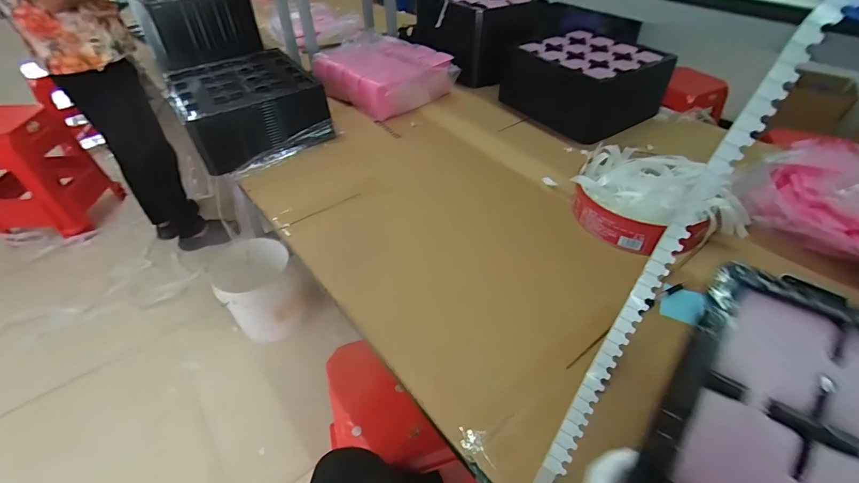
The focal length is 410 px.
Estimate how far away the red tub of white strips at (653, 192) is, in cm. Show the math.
Edges: (574, 191), (750, 221)
True span ≈ 40.2 cm
Span in pixels = sqrt((750 - 574)^2 + (221 - 191)^2) = 179 px
Depth = focal length * true span / span in pixels = 410 * 40.2 / 179 = 92.1 cm
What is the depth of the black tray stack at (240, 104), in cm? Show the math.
Edges: (185, 127), (320, 82)
True span ≈ 40.4 cm
Span in pixels = sqrt((320 - 185)^2 + (127 - 82)^2) = 142 px
Depth = focal length * true span / span in pixels = 410 * 40.4 / 142 = 116.6 cm
